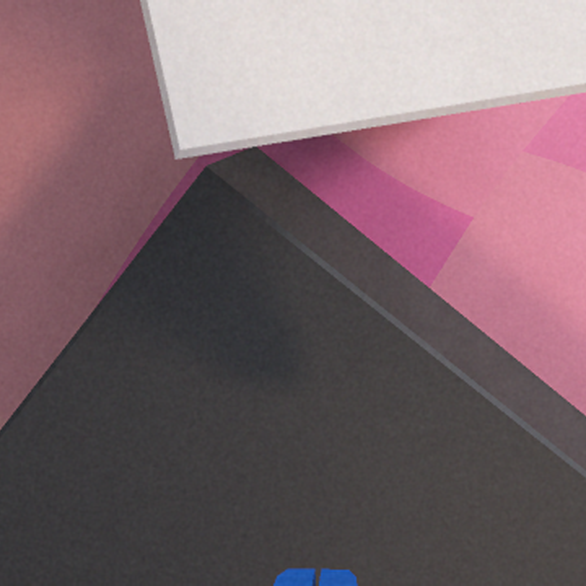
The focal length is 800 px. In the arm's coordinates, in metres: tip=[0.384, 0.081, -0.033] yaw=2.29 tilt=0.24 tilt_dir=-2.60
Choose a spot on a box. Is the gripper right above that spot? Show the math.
Box: at (298, 432)
Going straight down, the gripper lands at: (331, 472)
Offset right in the picture ≈ -0.005 m
Offset up in the picture ≈ 0.007 m
Picture right, in the arm's axes = (cos(yaw), sin(yaw)) = (cos(2.29), sin(2.29)) = (-0.659, 0.752)
Picture up, in the arm's axes = (-sin(yaw), cos(yaw)) = (-0.752, -0.659)
Move = offset right * picture right + offset up * picture up = -0.005 * (-0.659, 0.752) + 0.007 * (-0.752, -0.659) = (-0.002, -0.008) m
Goal = tip + move = (0.384, 0.081) + (-0.002, -0.008) = (0.382, 0.073) m
Length of the move = sqrt((-0.002)^2 + (-0.008)^2) = 0.008 m
Lined up (within 0.02 m)? 0.008 < 0.02, so yes
